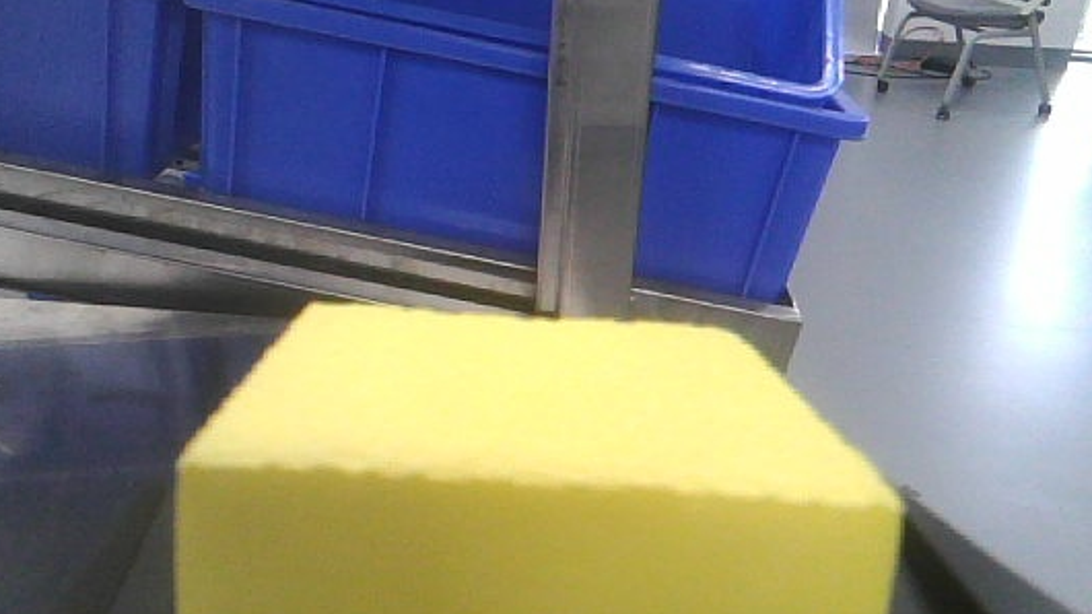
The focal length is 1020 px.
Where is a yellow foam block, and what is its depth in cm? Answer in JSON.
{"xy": [503, 561], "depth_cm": 7.5}
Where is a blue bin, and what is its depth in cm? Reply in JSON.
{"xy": [23, 15], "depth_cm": 72.8}
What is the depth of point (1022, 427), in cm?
215.7
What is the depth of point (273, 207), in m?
0.741
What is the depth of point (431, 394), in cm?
8.6
